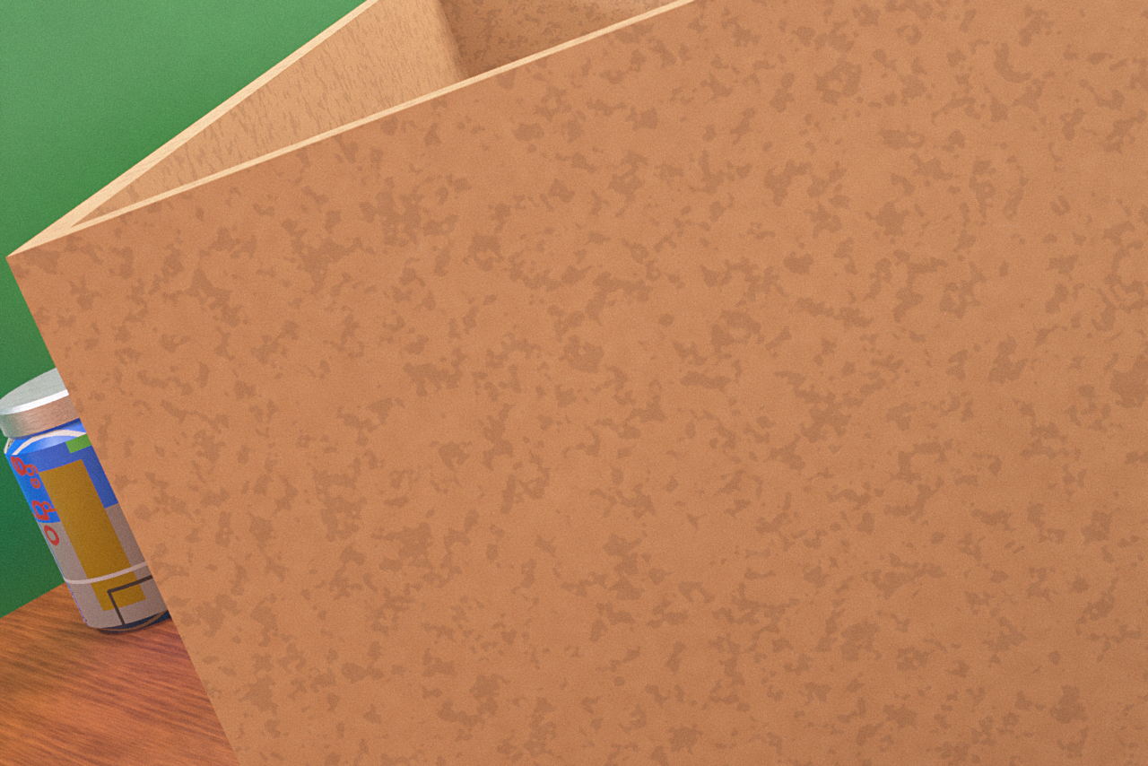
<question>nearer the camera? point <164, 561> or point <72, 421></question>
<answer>Point <164, 561>.</answer>
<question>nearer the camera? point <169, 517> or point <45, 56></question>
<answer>Point <169, 517>.</answer>
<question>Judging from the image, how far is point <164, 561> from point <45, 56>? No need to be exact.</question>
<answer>~26 inches.</answer>
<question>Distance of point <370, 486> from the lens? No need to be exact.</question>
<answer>~16 inches.</answer>
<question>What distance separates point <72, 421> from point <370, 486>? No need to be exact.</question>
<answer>~20 inches.</answer>
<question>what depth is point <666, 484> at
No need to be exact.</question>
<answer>~16 inches.</answer>
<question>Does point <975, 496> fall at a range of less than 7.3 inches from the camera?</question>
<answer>No.</answer>
